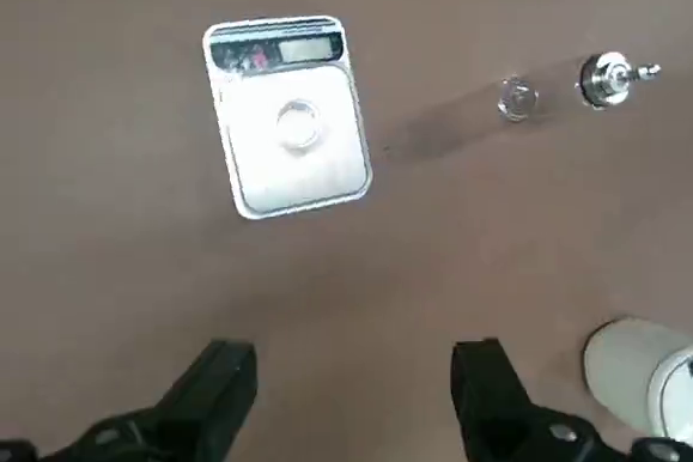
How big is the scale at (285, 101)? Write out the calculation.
True size ≈ 20.4 cm
Edge pixels: (270, 20), (306, 209)
Size in pixels = sqrt((306 - 270)^2 + (209 - 20)^2) = 192 px
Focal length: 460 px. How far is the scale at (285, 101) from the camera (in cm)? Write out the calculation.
Depth = focal length * true size / size in pixels = 460 * 20.4 / 192 = 48.9 cm
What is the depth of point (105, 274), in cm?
47.0
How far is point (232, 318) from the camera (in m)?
0.514
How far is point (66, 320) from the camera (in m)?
0.462
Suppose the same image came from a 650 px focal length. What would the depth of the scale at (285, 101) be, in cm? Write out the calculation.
Depth = focal length * true size / size in pixels = 650 * 20.4 / 192 = 69.1 cm
